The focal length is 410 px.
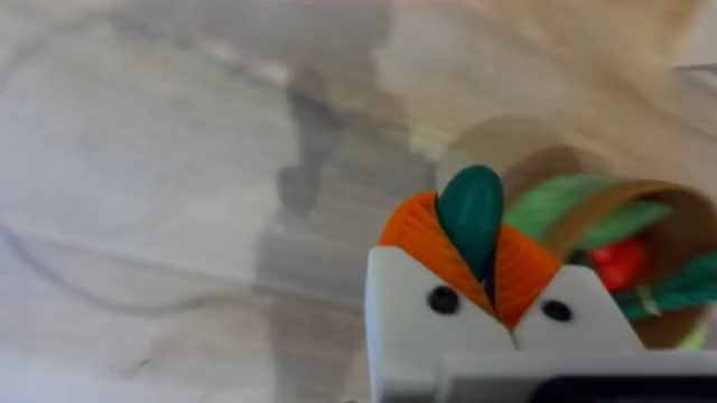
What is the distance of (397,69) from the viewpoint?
28.1 cm

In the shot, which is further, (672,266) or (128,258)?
(672,266)

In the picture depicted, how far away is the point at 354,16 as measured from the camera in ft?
0.87

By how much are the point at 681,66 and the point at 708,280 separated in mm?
176

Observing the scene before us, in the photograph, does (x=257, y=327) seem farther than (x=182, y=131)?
Yes

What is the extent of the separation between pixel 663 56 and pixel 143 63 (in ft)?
1.26

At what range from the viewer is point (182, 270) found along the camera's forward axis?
0.28 meters

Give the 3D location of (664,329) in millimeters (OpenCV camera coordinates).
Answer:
(222, 89, 292)

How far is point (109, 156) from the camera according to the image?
0.25m

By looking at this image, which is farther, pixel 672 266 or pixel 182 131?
pixel 672 266

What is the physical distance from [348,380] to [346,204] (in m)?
0.15

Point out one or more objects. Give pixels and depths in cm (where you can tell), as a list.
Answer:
- bucket (643,242): 31.3 cm
- dark green vegetable (471,200)

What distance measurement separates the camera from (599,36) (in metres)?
0.31

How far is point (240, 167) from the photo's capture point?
0.899ft

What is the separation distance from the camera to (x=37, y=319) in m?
0.27

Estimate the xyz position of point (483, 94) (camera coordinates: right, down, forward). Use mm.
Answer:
(94, -82, 301)

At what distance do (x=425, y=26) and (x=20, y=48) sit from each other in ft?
0.79

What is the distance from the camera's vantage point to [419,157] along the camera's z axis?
11.92 inches
